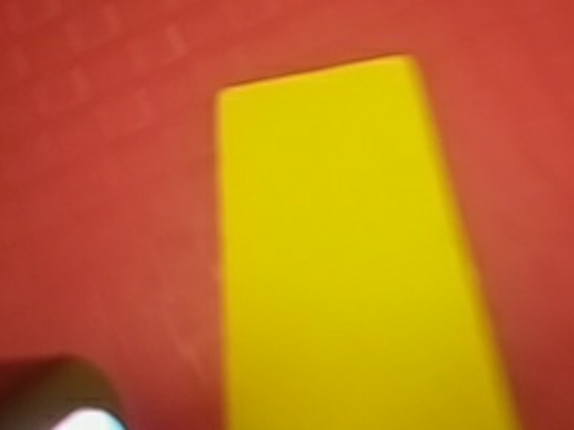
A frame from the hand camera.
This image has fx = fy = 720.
Input: Say the depth of the spot at (219, 223). Tell me briefly.
Output: It's about 0.116 m away.
Input: Say the depth of the spot at (461, 29). Tell me briefly.
Output: It's about 0.117 m away.
Input: Say the depth of the spot at (476, 164). Tell me briefly.
Output: It's about 0.112 m away.
Input: Say the depth of the spot at (326, 160). Tell me briefly.
Output: It's about 0.114 m away.
